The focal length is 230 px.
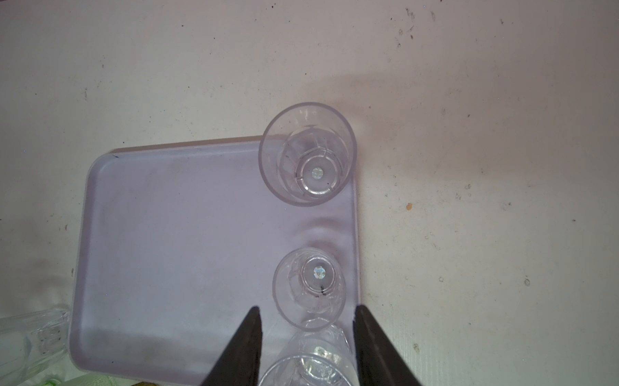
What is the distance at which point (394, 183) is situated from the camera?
264mm

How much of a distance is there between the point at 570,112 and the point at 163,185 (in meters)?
0.482

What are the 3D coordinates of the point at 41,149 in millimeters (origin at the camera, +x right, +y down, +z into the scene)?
(-440, -68, 365)

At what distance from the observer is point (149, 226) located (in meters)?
0.310

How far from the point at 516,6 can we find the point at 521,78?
82mm

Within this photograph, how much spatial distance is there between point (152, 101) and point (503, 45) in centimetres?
46.1

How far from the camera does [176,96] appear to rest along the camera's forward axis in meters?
0.330

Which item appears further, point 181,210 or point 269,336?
point 181,210

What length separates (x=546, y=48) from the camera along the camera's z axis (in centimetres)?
25.3

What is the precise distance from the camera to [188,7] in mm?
345

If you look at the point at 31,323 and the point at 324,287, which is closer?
the point at 324,287

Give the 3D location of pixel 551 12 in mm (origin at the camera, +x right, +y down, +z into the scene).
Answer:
(266, -186, 256)

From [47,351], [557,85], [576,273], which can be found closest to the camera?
[576,273]

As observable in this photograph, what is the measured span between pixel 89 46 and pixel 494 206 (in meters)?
0.627

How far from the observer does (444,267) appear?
0.246 m

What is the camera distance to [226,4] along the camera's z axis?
333 millimetres

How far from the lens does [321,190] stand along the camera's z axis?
0.274 metres
